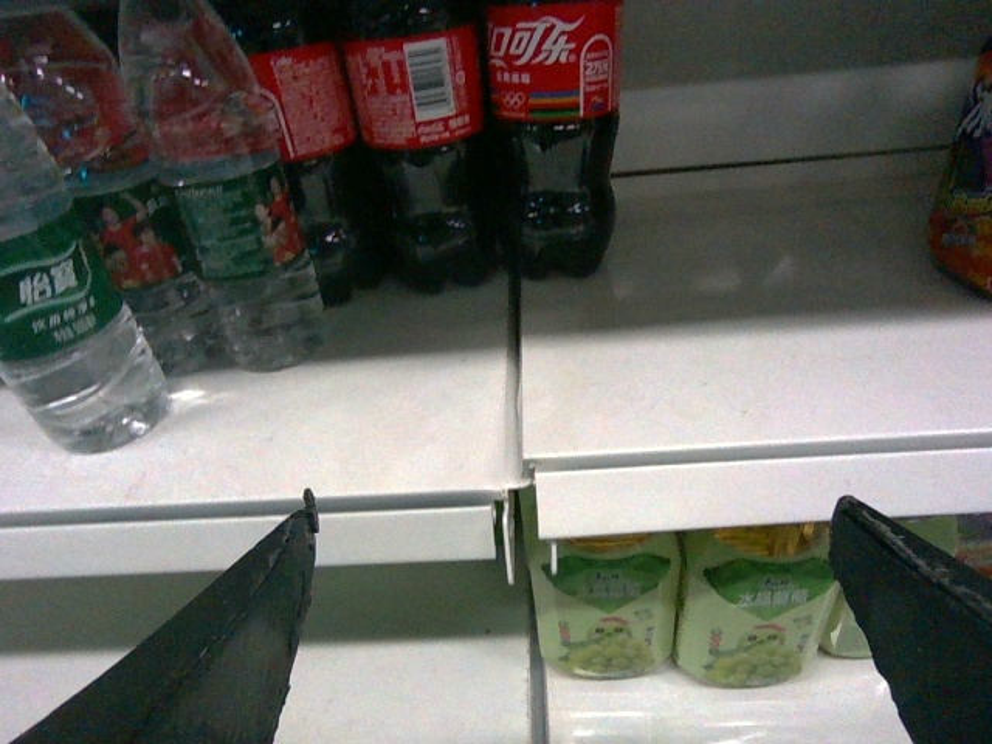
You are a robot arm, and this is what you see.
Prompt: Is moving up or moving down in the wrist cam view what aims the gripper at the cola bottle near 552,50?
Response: up

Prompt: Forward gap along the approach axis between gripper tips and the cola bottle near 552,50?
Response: 11.7 inches

